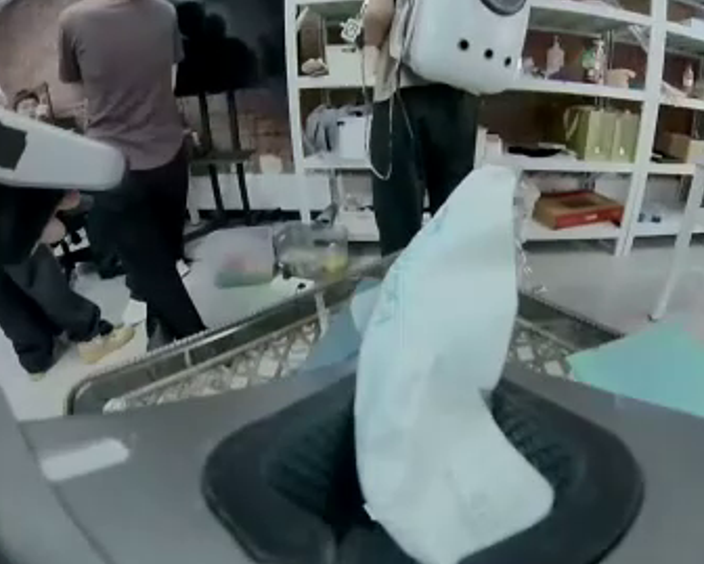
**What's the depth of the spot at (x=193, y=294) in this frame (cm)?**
~173.8 cm.

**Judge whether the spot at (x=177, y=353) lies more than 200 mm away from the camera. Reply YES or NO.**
YES.

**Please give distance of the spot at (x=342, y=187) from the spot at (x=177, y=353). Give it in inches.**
~79.0 in.

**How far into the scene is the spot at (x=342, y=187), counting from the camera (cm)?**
~226.6 cm.

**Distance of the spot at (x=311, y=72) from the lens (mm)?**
~1369 mm.

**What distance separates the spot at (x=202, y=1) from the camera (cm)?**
~135.3 cm.

